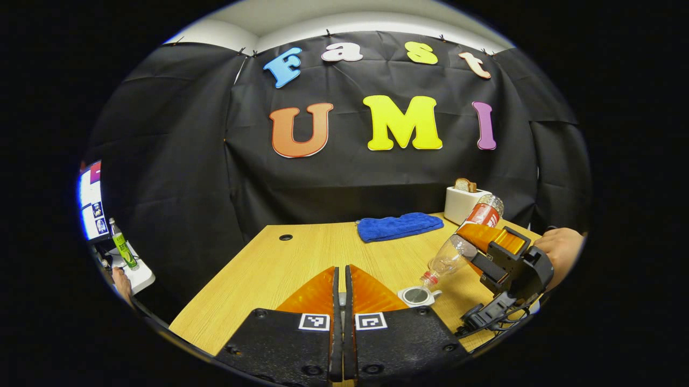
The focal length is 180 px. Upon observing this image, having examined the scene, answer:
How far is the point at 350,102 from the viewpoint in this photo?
656 millimetres

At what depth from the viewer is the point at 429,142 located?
0.63m

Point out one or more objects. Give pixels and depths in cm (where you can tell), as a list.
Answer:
- blue towel (398, 227): 58.6 cm
- monitor (90, 199)
- wooden table (280, 269): 39.4 cm
- teapot (415, 295)
- green bottle (122, 246)
- white toaster (463, 203): 53.4 cm

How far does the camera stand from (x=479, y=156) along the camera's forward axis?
0.61m

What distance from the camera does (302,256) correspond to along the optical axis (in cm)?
46.5

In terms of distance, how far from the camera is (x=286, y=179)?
709 mm

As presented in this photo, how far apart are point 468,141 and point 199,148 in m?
1.22

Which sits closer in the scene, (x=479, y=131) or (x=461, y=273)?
(x=461, y=273)

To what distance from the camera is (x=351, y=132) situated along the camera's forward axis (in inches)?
26.57

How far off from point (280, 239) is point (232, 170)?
466mm

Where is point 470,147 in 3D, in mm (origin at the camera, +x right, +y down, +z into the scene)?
(592, -262, 603)

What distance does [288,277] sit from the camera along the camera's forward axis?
1.177 feet

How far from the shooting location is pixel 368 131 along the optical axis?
2.183 feet

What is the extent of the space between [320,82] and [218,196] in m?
0.79

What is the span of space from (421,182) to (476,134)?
0.41 m

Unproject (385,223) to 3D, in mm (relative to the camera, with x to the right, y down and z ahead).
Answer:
(164, 116, 625)

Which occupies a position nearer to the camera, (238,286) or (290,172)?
(238,286)
